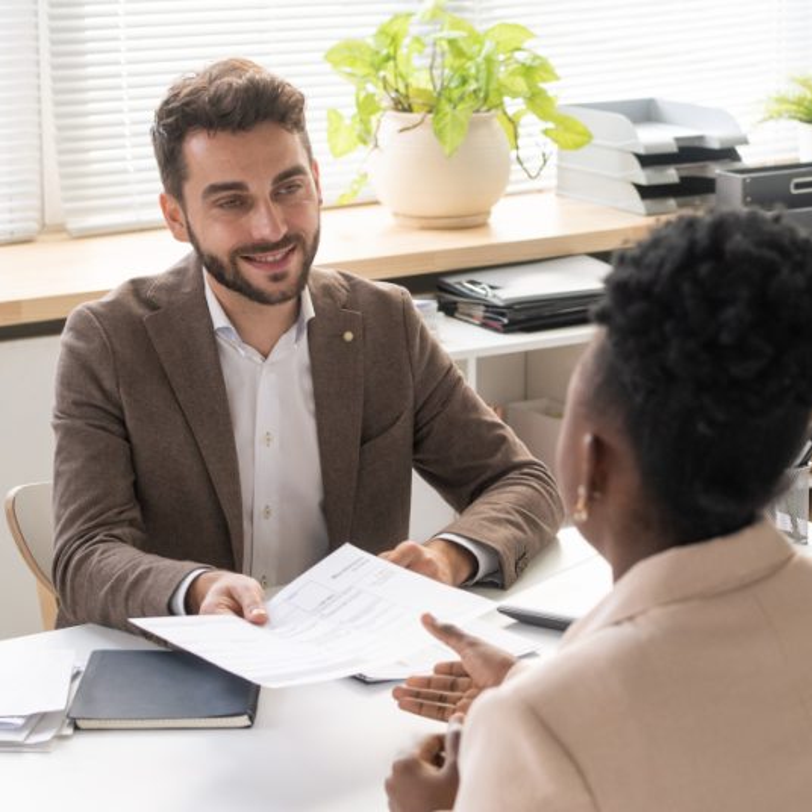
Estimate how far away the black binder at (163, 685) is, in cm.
192.5
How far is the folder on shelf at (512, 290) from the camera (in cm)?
359.0
